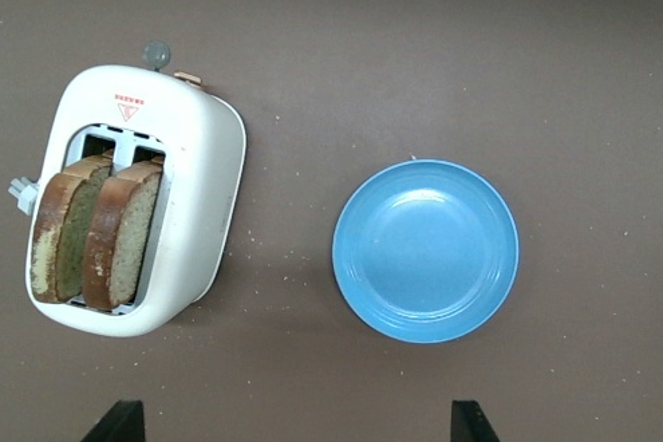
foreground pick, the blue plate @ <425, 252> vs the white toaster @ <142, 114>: white toaster
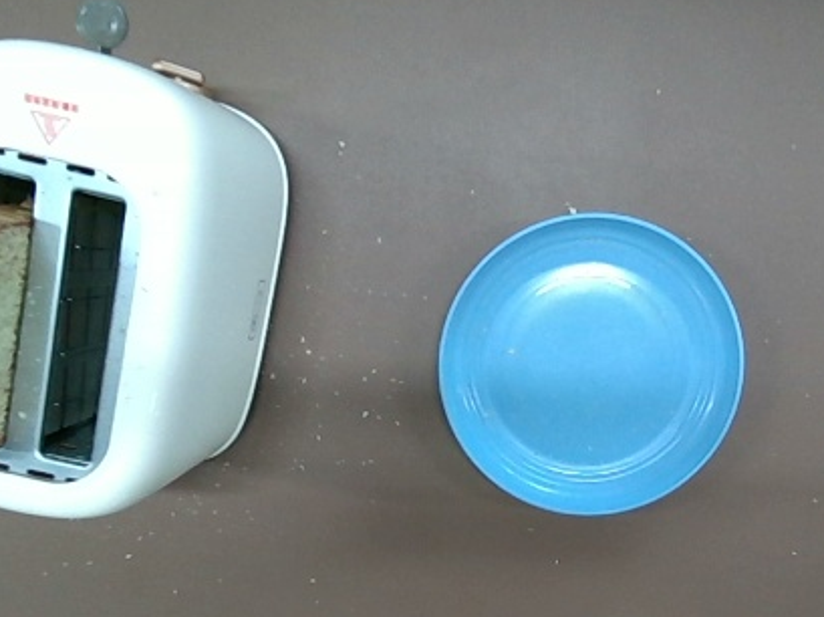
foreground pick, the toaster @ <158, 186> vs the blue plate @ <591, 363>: toaster
